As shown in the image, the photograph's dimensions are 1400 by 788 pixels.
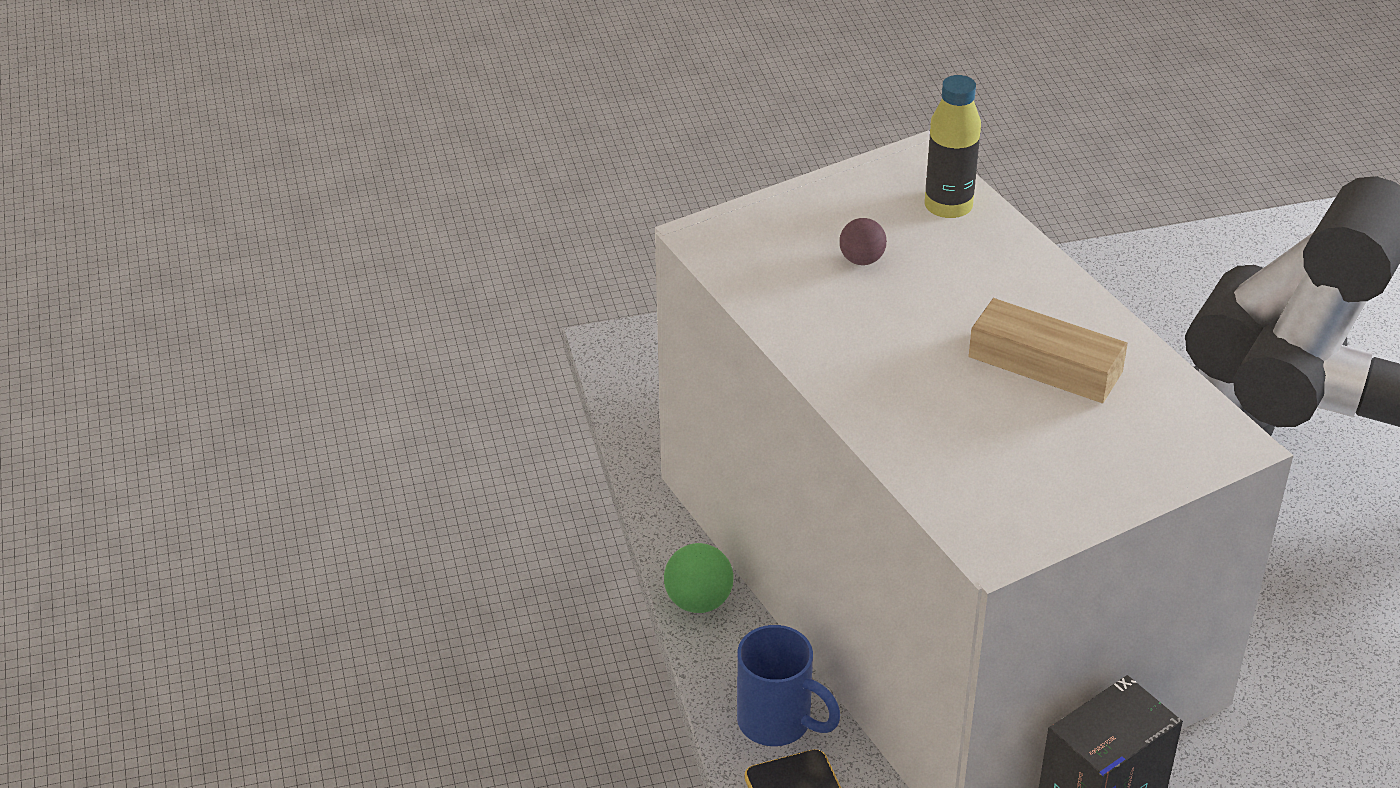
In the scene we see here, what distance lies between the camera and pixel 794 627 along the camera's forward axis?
6.664 ft

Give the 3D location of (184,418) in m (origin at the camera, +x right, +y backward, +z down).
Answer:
(-0.814, -3.414, 0.039)

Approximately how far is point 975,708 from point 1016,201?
7.120 ft

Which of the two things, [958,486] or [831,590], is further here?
[831,590]

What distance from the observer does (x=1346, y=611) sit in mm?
2072

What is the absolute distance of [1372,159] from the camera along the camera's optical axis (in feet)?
12.804

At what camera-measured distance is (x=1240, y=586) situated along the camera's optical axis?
1.862 meters

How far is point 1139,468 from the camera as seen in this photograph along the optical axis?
1.765m

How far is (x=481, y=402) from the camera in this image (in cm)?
343.7

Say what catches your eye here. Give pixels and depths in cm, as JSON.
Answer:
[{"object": "mug", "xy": [783, 696], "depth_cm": 191.0}, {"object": "bottle", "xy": [953, 150], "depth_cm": 196.1}]

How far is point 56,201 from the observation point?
3.835 meters

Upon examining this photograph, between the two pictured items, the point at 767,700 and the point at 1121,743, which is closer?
the point at 1121,743

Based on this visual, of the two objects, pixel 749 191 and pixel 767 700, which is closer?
pixel 767 700

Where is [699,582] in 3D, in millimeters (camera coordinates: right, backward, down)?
(0, -2031, 177)

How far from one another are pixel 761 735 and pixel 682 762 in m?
0.977

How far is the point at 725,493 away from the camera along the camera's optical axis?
2070 mm

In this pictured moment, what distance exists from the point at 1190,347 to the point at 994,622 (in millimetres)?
595

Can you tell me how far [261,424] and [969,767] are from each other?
6.087 feet
